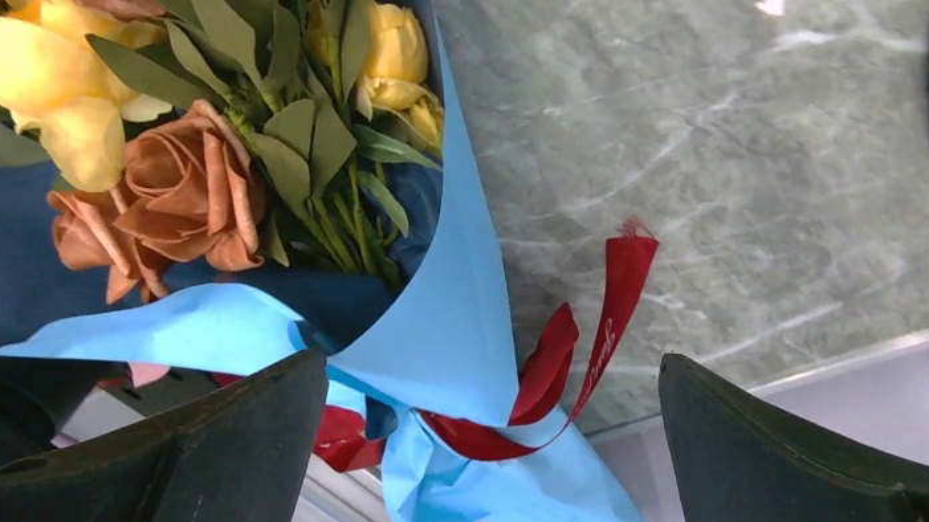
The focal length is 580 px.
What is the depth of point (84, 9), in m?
0.151
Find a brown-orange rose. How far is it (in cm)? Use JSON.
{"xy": [192, 216], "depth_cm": 17.8}
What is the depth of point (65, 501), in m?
0.064
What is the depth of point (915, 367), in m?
0.315
